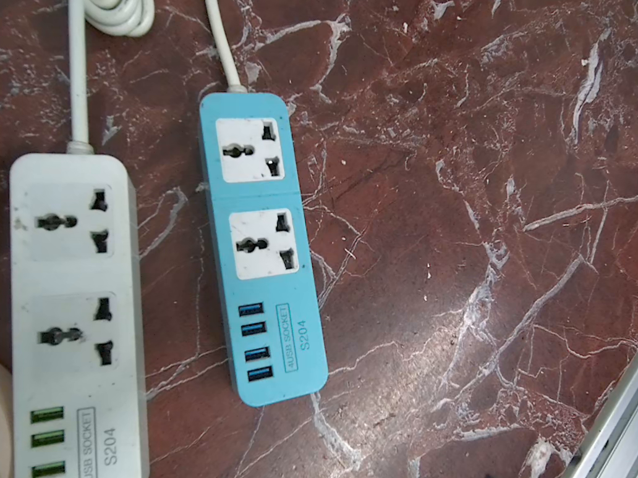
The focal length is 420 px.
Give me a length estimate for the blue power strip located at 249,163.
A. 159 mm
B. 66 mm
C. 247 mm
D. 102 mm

A. 159 mm

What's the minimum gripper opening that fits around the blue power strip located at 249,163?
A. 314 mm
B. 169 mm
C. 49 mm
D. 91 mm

C. 49 mm

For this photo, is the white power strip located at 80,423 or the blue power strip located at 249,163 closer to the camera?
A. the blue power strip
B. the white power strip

B. the white power strip

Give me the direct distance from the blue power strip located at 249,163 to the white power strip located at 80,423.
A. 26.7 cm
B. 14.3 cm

B. 14.3 cm

